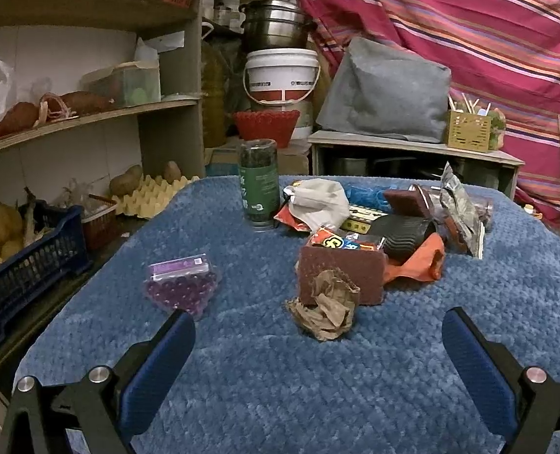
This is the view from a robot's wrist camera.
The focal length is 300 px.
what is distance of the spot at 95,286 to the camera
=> 0.324 m
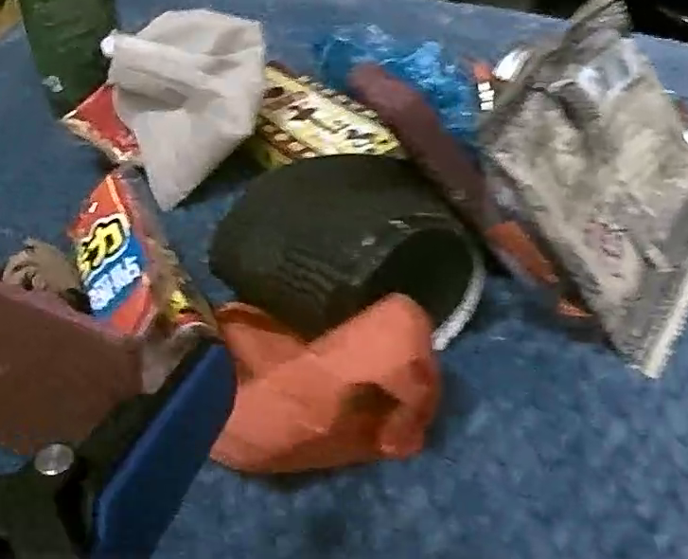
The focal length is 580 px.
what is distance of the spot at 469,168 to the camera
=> 0.188 m
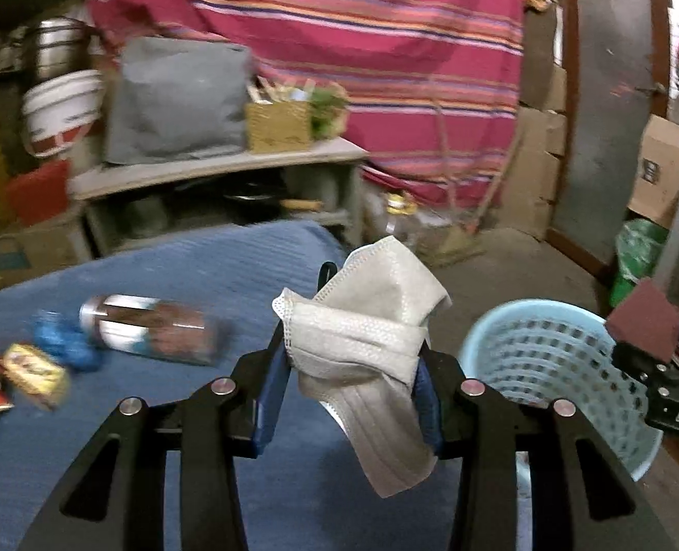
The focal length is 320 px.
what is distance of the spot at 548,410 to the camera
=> 0.063 m
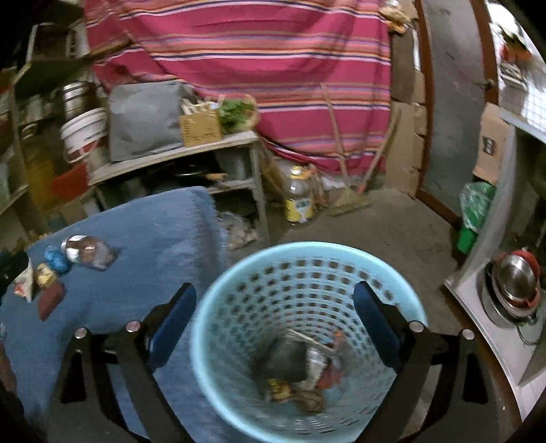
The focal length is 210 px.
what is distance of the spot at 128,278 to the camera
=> 0.249 m
